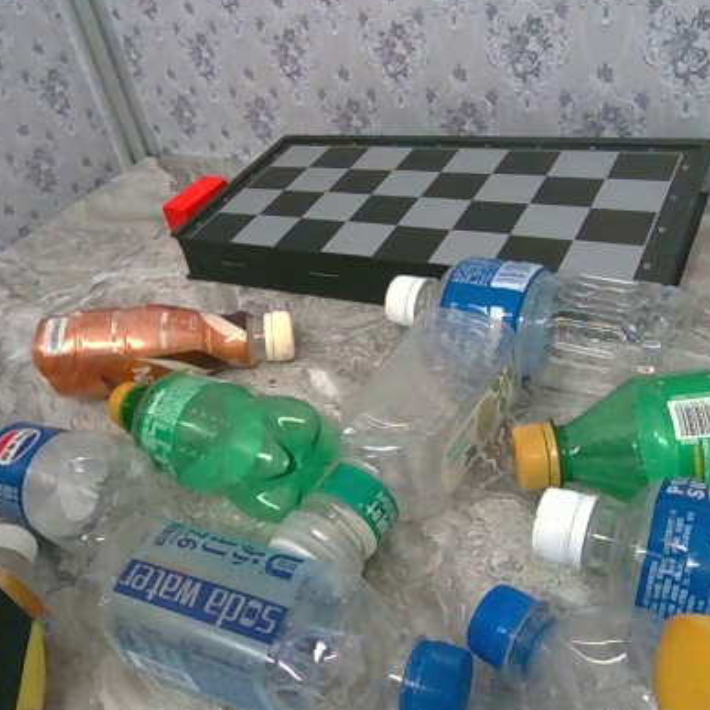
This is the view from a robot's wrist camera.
If the green bottle at (251, 449) rolls and bumps the white bottle cap at (564, 509), does the white bottle cap at (564, 509) get pushed right or left as the camera sees it?
Answer: Right.
If a flashlight at the green bottle at (251, 449) were aimed straight at the white bottle cap at (564, 509), which way across the photo would its beam point, right or left?
Answer: Right.
